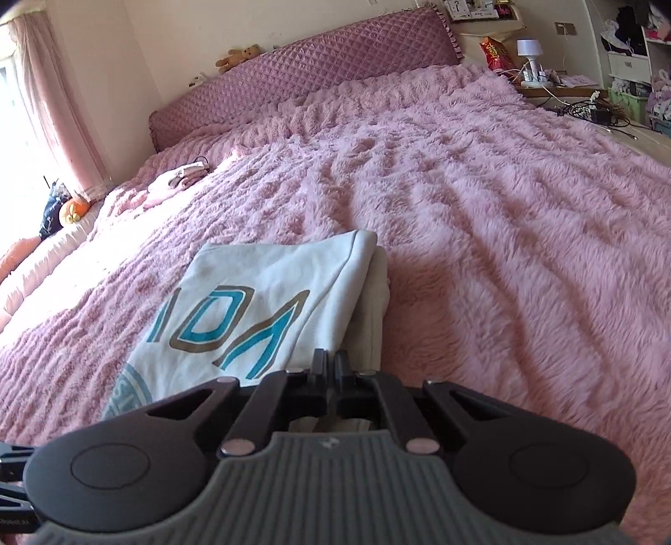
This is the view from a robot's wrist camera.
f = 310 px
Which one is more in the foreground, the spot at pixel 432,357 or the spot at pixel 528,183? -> spot at pixel 432,357
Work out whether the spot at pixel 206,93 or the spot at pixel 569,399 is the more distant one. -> spot at pixel 206,93
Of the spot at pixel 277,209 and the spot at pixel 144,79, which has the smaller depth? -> spot at pixel 277,209
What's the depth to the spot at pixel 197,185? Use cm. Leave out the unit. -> 110.6
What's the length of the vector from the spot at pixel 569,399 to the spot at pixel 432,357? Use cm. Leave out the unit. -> 8.9
